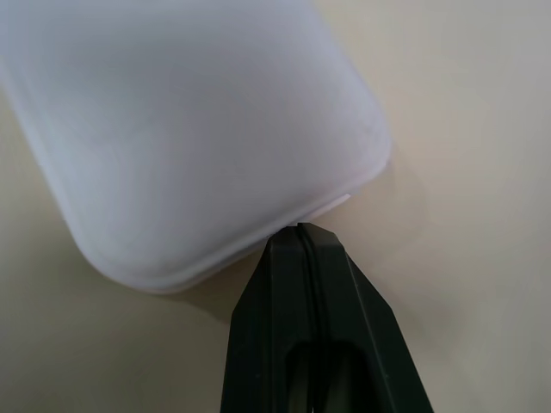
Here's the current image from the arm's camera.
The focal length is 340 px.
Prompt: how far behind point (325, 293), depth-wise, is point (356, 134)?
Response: 1.2 inches

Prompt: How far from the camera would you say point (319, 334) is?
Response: 2.3 inches

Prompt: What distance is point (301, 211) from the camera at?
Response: 3.3 inches

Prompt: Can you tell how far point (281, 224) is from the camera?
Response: 3.2 inches

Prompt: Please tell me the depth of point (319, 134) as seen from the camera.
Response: 3.5 inches

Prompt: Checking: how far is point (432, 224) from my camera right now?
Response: 4.2 inches

